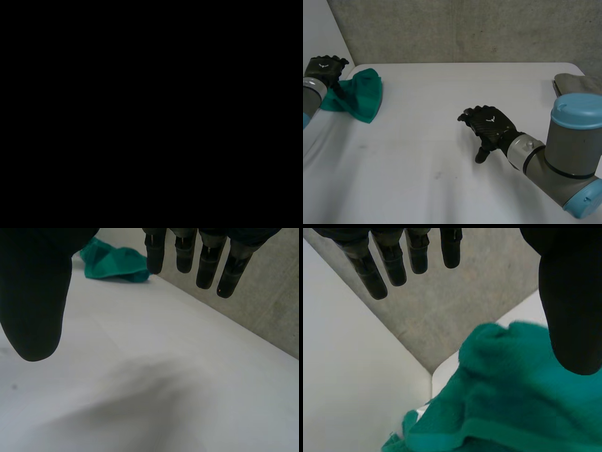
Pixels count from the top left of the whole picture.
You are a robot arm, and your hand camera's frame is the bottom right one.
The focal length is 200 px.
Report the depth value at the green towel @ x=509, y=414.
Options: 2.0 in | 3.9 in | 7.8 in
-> 7.8 in
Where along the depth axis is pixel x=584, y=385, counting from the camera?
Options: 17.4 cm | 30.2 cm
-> 17.4 cm
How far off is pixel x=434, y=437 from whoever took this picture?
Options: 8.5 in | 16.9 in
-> 8.5 in
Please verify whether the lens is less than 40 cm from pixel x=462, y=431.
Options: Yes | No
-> Yes
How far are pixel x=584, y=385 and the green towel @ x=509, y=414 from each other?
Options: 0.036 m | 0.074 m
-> 0.074 m
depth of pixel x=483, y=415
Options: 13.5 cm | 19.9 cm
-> 19.9 cm
